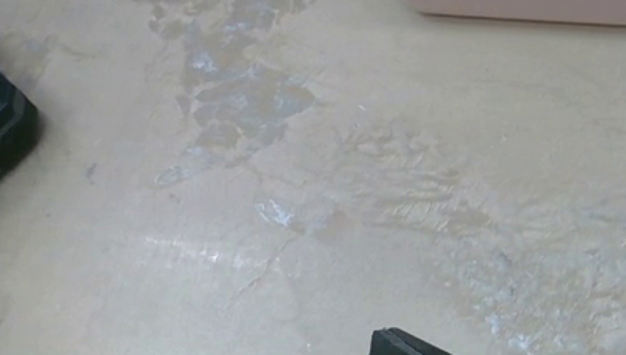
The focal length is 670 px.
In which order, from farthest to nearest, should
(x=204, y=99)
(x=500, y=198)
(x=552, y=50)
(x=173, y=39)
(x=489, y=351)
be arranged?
(x=173, y=39) → (x=204, y=99) → (x=552, y=50) → (x=500, y=198) → (x=489, y=351)

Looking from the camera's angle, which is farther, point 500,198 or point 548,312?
point 500,198

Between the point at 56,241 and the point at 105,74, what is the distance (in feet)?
0.440

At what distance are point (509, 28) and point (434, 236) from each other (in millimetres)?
139

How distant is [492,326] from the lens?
347 millimetres

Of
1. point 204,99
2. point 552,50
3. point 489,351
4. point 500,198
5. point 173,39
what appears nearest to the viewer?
point 489,351

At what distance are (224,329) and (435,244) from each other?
0.406ft

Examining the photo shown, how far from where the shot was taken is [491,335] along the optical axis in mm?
345

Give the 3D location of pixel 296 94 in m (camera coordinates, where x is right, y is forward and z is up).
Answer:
(-0.012, 0.436, 0.053)

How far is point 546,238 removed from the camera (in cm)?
36.1

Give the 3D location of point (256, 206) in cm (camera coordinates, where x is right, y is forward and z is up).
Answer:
(-3.5, 40.6, -1.7)

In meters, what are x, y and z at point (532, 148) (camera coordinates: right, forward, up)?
(0.115, 0.385, 0.015)

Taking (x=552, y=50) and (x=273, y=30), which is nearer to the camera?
(x=552, y=50)

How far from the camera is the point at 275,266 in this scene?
15.17 inches

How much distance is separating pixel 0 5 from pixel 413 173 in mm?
398

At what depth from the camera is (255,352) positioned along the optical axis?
0.365 m

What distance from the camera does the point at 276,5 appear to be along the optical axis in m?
0.474

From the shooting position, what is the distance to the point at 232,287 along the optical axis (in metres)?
0.385

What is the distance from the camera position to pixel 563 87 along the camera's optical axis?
0.397 meters

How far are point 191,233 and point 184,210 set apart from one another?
0.69 inches

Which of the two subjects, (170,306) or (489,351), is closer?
(489,351)

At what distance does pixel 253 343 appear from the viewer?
1.206ft

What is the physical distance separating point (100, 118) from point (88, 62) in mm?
57
